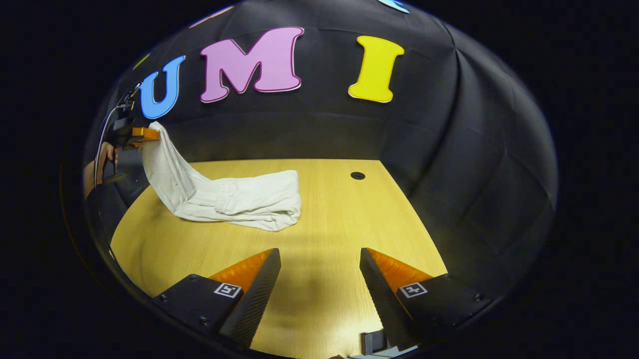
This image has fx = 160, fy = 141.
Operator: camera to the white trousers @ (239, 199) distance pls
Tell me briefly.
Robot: About 39.3cm from the camera.
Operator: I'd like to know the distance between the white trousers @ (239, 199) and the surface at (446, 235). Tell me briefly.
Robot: Best guess: 84.5cm.
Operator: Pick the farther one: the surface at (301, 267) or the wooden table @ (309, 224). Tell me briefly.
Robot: The more distant is the wooden table @ (309, 224).
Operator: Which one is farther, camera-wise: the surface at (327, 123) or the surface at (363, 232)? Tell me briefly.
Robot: The farther one is the surface at (327, 123).
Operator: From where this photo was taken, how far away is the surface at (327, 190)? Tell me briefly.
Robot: I'd say 50.7cm.
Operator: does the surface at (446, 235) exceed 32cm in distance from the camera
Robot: yes
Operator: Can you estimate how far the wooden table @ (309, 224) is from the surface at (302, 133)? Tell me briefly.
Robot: Just about 38.2cm.
